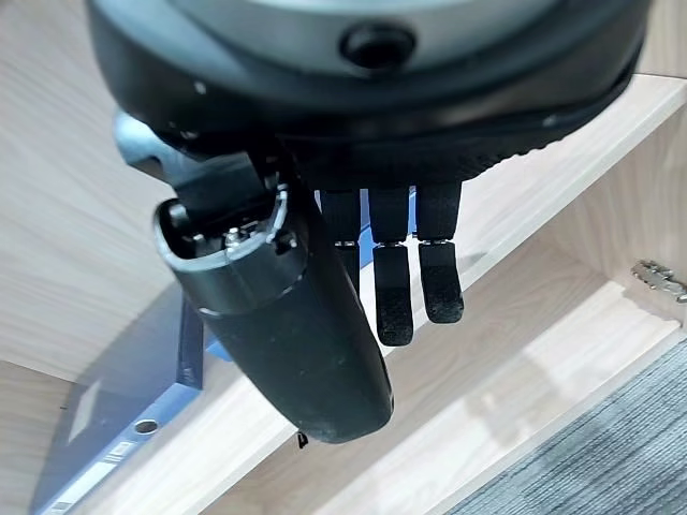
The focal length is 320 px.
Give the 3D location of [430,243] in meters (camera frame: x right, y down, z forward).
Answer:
(0.038, -0.011, 0.139)

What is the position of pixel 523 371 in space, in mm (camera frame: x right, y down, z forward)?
(288, 163, 517)

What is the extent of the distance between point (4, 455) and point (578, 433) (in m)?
0.82

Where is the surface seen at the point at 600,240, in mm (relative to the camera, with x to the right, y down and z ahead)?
(345, -38, 433)

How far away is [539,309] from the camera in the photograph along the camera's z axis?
533mm

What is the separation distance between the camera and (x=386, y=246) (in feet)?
0.46

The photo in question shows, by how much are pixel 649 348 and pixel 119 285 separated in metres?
0.77

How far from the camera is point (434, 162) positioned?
70 mm

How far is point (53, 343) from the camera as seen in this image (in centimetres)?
50.5

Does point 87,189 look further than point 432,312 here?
Yes

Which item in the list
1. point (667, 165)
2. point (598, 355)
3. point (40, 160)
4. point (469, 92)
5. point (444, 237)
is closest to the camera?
point (469, 92)

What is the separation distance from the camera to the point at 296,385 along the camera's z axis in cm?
6.9

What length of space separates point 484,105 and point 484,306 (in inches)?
22.64

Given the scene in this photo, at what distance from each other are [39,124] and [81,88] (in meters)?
0.06

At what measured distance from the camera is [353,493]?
562 millimetres

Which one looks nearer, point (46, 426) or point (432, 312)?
point (432, 312)

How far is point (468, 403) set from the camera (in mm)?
536

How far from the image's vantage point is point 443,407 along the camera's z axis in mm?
550

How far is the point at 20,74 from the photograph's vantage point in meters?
0.34

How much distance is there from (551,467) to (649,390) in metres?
0.18

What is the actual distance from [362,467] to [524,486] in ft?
0.84

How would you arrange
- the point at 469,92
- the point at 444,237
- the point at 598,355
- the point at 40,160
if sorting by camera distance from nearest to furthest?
the point at 469,92
the point at 444,237
the point at 40,160
the point at 598,355
